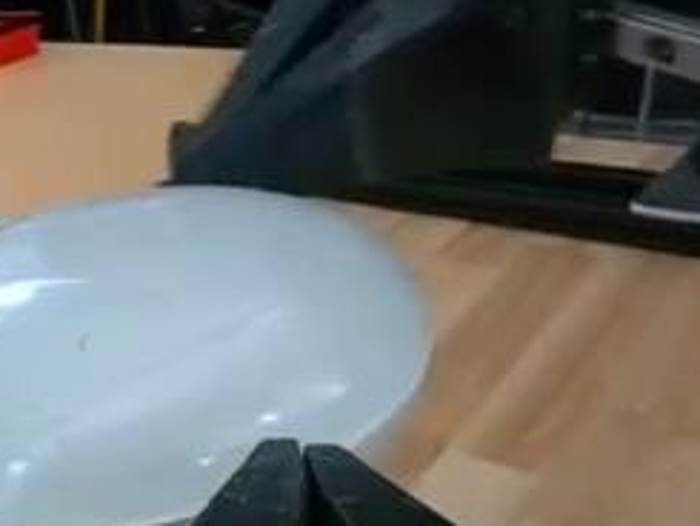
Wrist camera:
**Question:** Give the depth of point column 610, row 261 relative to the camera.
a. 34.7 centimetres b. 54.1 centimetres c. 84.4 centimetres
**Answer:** b. 54.1 centimetres

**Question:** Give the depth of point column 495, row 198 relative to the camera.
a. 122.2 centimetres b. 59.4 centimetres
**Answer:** b. 59.4 centimetres

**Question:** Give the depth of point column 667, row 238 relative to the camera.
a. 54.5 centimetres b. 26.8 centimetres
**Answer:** a. 54.5 centimetres

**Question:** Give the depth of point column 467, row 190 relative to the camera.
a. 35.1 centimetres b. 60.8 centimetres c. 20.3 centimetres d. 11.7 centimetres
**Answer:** b. 60.8 centimetres

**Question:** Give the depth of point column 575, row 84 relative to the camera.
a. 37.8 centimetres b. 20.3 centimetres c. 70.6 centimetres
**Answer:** b. 20.3 centimetres

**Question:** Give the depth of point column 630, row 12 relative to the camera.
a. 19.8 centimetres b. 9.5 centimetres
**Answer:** a. 19.8 centimetres

